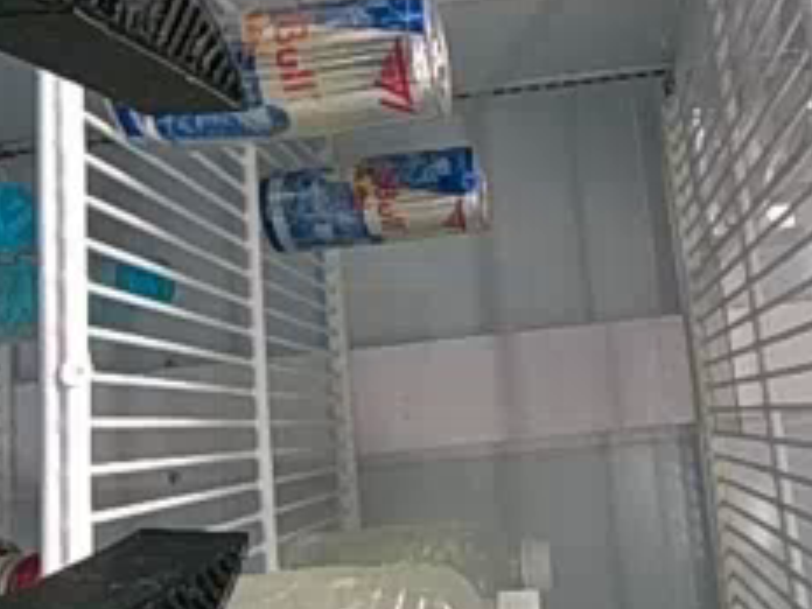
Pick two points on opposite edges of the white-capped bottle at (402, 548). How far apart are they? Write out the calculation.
Actual span: about 14.7 cm
Opposite edges: (305, 535), (551, 570)
Apparent span = sqrt((551 - 305)^2 + (570 - 535)^2) = 248 px
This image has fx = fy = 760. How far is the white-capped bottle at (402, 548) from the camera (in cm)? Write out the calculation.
Distance from the camera = focal length * actual span / apparent span = 760 * 14.7 / 248 = 45.0 cm
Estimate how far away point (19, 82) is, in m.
0.521
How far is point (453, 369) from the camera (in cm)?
59.6
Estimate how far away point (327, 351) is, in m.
0.594
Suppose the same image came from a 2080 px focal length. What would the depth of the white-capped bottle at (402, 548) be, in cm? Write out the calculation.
Distance from the camera = focal length * actual span / apparent span = 2080 * 14.7 / 248 = 123.3 cm
